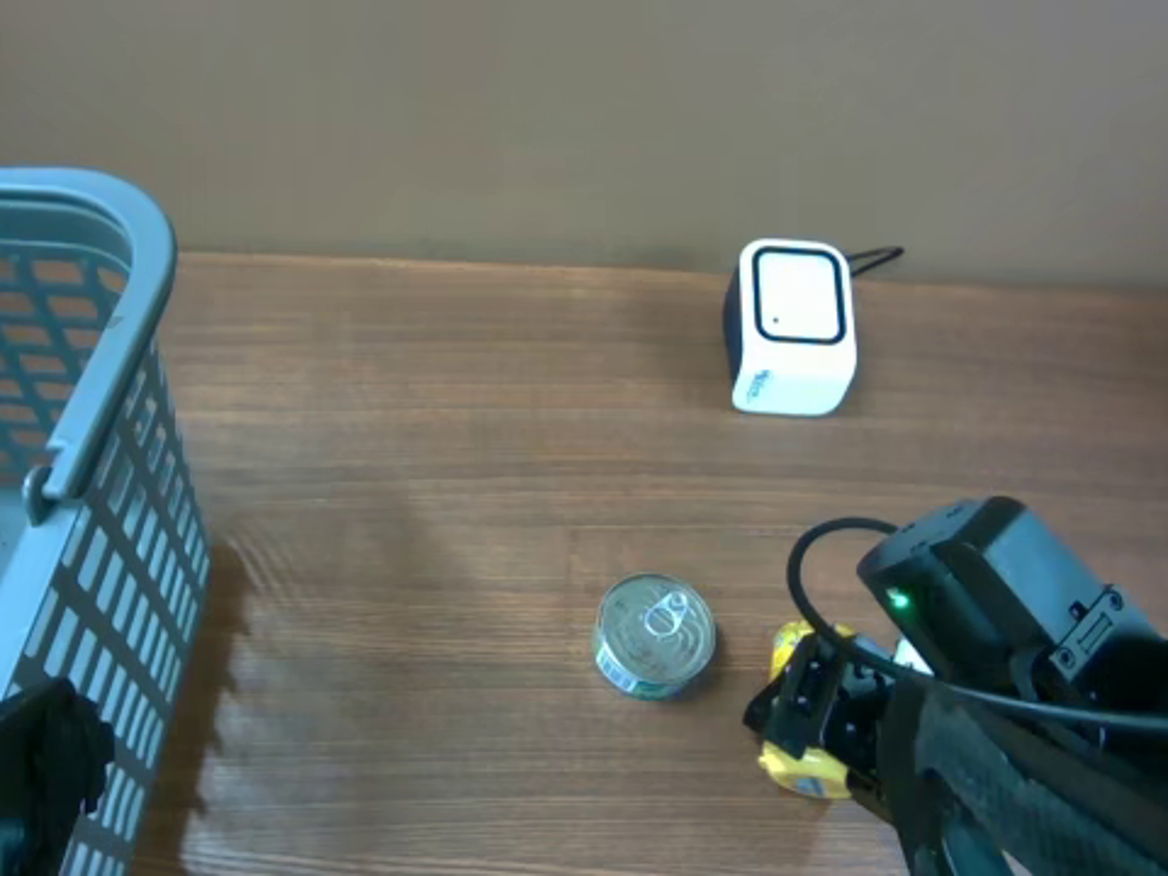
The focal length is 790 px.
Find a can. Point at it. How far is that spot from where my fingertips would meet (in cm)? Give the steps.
Where the fingertips would meet: pixel (479, 719), depth ≈ 9.5 cm
Can: pixel (658, 619), depth ≈ 50.8 cm
Ahead = object depth − fingertip depth = 50.8 − 9.5 = 41.3 cm
Right of the fingertips ≈ 11.1 cm
Down from the fingertips ≈ 8.2 cm
Straight-line distance = √(ahead² + right² + down²) = √(41.3² + 11.1² + 8.2²) = 43.5 cm
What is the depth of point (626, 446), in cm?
62.4
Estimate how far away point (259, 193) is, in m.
0.704
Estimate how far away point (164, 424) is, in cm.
39.5
